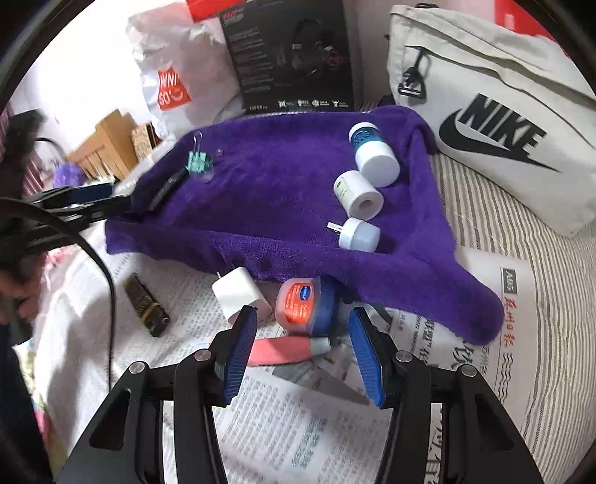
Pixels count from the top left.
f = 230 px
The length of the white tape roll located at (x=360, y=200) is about 4.1 cm.
